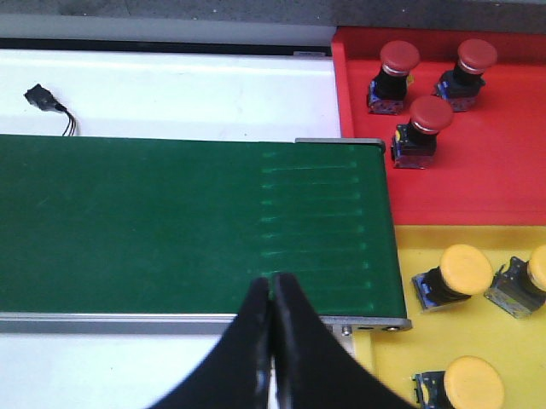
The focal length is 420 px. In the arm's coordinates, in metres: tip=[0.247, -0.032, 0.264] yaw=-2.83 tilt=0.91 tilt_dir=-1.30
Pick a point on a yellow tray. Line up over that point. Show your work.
Yellow tray: pixel (476, 328)
Where the gripper would land: (267, 391)
Error right in the image ≈ 0.180 m
Error up in the image ≈ 0.057 m
Image right, in the arm's axes = (cos(yaw), sin(yaw)) = (cos(-2.83), sin(-2.83)) = (-0.952, -0.307)
Image up, in the arm's axes = (-sin(yaw), cos(yaw)) = (0.307, -0.952)
Move = error right * image right + error up * image up = 0.180 * (-0.952, -0.307) + 0.057 * (0.307, -0.952) = (-0.154, -0.110) m
Goal = tip + move = (0.247, -0.032) + (-0.154, -0.110) = (0.093, -0.142) m
Distance to move = sqrt((-0.154)^2 + (-0.110)^2) = 0.189 m
Already lined up (within 0.02 m)? 0.189 >= 0.02, so no
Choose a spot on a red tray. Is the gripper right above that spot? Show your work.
Red tray: pixel (486, 178)
Where the gripper would land: (267, 391)
Error right in the image ≈ 0.225 m
Error up in the image ≈ 0.204 m
Image right, in the arm's axes = (cos(yaw), sin(yaw)) = (cos(-2.83), sin(-2.83)) = (-0.952, -0.307)
Image up, in the arm's axes = (-sin(yaw), cos(yaw)) = (0.307, -0.952)
Move = error right * image right + error up * image up = 0.225 * (-0.952, -0.307) + 0.204 * (0.307, -0.952) = (-0.152, -0.263) m
Goal = tip + move = (0.247, -0.032) + (-0.152, -0.263) = (0.095, -0.295) m
Distance to move = sqrt((-0.152)^2 + (-0.263)^2) = 0.304 m
Lined up (within 0.02 m)? 0.304 >= 0.02, so no
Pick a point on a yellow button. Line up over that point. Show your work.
Yellow button: pixel (473, 383)
Where the gripper would land: (267, 391)
Error right in the image ≈ 0.132 m
Error up in the image ≈ 0.004 m
Image right, in the arm's axes = (cos(yaw), sin(yaw)) = (cos(-2.83), sin(-2.83)) = (-0.952, -0.307)
Image up, in the arm's axes = (-sin(yaw), cos(yaw)) = (0.307, -0.952)
Move = error right * image right + error up * image up = 0.132 * (-0.952, -0.307) + 0.004 * (0.307, -0.952) = (-0.124, -0.044) m
Goal = tip + move = (0.247, -0.032) + (-0.124, -0.044) = (0.123, -0.076) m
Distance to move = sqrt((-0.124)^2 + (-0.044)^2) = 0.132 m
Already lined up (within 0.02 m)? 0.132 >= 0.02, so no
